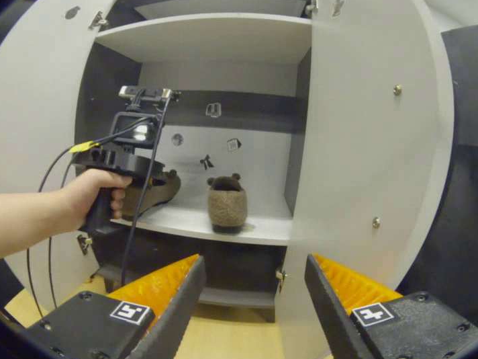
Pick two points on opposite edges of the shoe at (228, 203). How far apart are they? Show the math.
Real size ≈ 6.7 cm
Opposite edges: (208, 205), (246, 202)
Size in pixels = √((246 - 208)² + (205 - 202)²) = 38 px
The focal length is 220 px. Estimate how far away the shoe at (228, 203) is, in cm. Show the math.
Depth = focal length · real size / size in pixels = 220 · 6.7 / 38 = 38.8 cm
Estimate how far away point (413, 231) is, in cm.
9.5
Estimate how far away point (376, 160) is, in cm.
14.2
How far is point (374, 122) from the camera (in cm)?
14.5
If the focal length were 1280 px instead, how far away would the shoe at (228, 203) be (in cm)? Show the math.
Depth = focal length · real size / size in pixels = 1280 · 6.7 / 38 = 225.7 cm
